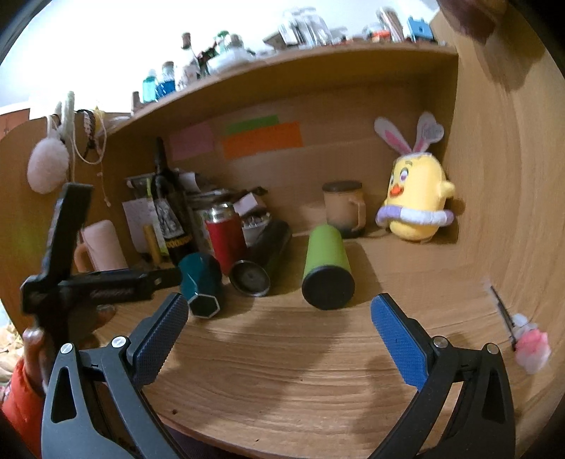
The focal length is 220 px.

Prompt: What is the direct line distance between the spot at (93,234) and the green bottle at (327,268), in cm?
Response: 44 centimeters

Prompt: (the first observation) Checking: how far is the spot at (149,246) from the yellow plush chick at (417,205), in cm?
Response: 61 centimeters

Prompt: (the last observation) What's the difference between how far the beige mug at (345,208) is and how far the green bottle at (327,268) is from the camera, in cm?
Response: 18 centimeters

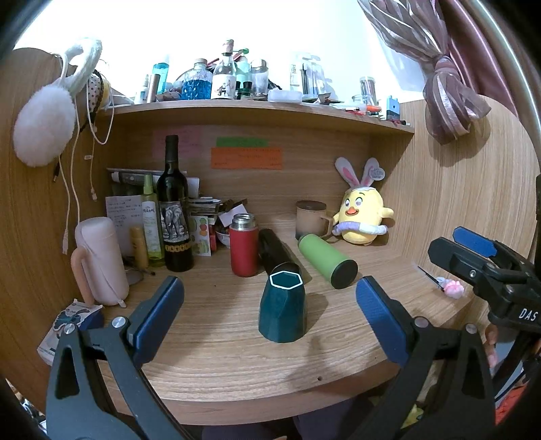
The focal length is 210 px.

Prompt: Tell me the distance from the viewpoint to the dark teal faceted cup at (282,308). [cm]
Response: 25 centimeters

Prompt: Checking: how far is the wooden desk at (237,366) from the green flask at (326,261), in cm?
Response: 26 centimeters

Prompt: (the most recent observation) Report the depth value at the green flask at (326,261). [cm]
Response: 40 centimeters

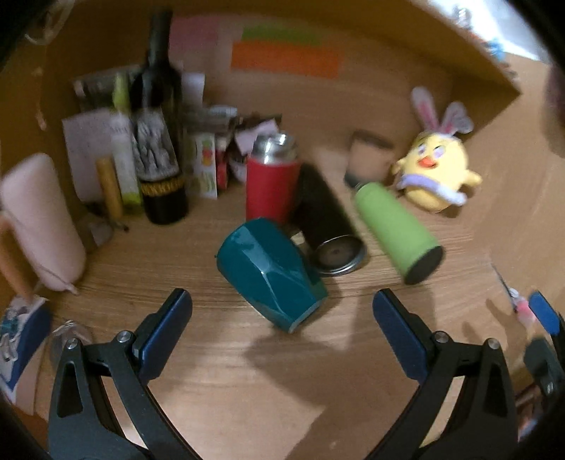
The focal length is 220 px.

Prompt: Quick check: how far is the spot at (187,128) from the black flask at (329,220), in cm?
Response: 24 centimeters

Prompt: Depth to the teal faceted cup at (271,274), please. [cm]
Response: 16 centimeters

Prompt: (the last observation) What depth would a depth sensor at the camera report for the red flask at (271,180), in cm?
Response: 22 centimeters

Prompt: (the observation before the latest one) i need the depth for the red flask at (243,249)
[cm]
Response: 41 centimeters

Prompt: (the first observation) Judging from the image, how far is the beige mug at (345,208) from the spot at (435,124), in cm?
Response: 28 centimeters

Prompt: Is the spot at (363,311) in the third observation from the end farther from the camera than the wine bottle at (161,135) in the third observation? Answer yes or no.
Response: yes

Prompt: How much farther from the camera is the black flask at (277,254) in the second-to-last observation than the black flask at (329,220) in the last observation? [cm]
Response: 18 centimeters

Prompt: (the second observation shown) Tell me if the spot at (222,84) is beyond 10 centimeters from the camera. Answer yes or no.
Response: yes

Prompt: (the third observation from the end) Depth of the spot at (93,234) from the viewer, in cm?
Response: 33 centimeters

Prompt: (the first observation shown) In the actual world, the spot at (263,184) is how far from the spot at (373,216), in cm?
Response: 29 centimeters

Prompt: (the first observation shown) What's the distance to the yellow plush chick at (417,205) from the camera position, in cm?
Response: 33 centimeters

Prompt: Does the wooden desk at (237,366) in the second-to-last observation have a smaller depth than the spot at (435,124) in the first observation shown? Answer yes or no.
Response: yes

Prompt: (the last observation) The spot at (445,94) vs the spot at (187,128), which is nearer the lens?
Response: the spot at (187,128)

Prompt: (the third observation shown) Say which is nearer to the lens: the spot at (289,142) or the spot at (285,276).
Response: the spot at (285,276)

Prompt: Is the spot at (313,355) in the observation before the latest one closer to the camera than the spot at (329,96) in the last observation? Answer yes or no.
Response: yes

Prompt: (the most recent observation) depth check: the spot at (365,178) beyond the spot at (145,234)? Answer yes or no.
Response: yes

